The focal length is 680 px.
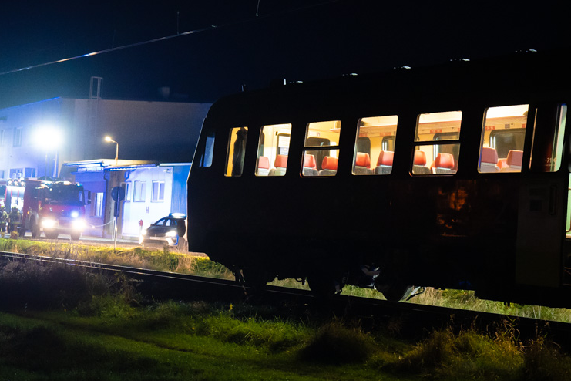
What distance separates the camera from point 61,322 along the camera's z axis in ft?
36.9

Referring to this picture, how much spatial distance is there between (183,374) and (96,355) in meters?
1.49

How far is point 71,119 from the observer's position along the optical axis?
52.6m

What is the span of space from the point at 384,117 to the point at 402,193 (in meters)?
1.37

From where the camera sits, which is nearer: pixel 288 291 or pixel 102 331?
pixel 102 331

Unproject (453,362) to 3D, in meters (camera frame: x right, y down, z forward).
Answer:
(1.89, 1.94, 7.69)

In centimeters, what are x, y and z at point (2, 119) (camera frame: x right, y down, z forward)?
(-2549, -636, 6146)

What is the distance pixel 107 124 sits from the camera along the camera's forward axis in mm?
52091

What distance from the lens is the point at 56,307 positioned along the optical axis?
12.6 m

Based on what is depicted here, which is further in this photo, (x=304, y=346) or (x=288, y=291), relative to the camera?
(x=288, y=291)

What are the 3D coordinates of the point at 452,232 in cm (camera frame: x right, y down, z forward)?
(230, 58, 940)

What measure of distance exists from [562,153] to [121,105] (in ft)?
153

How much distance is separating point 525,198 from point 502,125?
1.35m

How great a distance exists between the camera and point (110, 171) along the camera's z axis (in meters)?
45.6

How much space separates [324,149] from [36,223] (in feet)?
90.5

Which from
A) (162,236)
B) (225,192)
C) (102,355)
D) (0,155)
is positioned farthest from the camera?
(0,155)

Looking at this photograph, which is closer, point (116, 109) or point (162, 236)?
point (162, 236)

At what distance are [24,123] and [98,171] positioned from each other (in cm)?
1357

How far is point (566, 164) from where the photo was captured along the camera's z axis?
835 centimetres

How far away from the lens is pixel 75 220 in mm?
35001

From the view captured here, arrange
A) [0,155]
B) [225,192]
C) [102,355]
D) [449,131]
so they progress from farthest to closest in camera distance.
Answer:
[0,155]
[225,192]
[449,131]
[102,355]

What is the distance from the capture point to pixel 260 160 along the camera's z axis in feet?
40.8

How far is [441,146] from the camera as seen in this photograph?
994 centimetres
